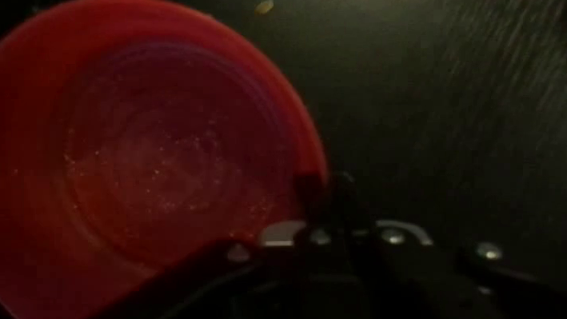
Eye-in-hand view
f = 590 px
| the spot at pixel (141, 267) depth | 20.1 centimetres |
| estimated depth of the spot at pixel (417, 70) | 26.1 centimetres |
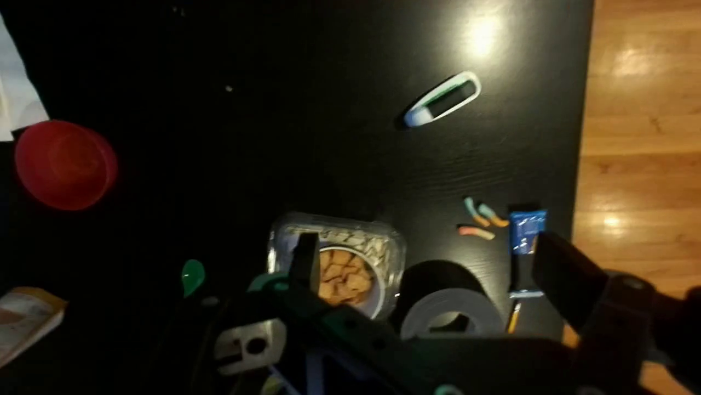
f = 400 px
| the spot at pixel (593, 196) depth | 130.6 centimetres |
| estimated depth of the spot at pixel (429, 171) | 57.8 centimetres |
